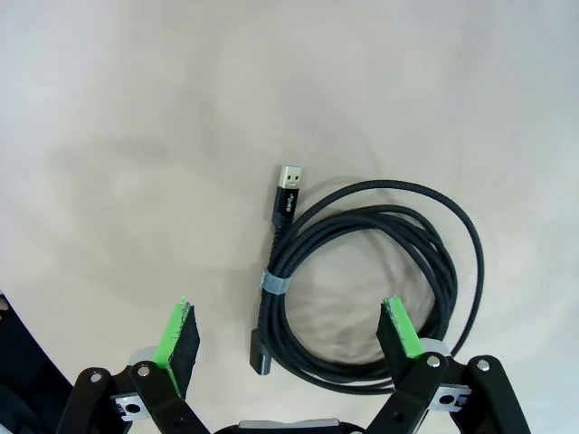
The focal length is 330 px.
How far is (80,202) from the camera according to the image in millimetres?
184

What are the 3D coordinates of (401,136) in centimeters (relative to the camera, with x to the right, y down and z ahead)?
(6.7, -5.1, 18.2)

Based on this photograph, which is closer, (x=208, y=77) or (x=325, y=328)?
(x=208, y=77)

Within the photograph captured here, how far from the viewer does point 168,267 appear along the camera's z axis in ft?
0.650

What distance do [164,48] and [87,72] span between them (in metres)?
0.054

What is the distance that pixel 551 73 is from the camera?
0.171 metres

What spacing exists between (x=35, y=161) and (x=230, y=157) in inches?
5.55

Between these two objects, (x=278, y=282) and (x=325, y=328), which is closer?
(x=278, y=282)

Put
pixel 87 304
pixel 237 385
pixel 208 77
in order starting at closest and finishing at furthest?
pixel 208 77 → pixel 87 304 → pixel 237 385

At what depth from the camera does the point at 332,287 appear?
0.206 metres

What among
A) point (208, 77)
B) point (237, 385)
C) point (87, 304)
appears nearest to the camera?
point (208, 77)

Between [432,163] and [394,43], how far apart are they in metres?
0.076

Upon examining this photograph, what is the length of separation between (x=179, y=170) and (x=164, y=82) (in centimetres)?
5.3

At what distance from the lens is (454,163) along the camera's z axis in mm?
187

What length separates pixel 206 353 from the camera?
21.7cm

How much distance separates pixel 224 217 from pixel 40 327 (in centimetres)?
19.5

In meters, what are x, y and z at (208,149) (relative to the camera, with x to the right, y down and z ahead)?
(-0.046, -0.042, 0.180)

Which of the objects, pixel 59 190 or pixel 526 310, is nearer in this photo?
pixel 59 190

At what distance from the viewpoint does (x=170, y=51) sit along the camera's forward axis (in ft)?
0.537

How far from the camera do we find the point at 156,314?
0.207 m

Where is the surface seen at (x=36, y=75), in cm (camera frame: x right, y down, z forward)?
(-17.2, -10.1, 15.9)

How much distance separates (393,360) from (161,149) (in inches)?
6.39

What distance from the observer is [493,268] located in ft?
0.685
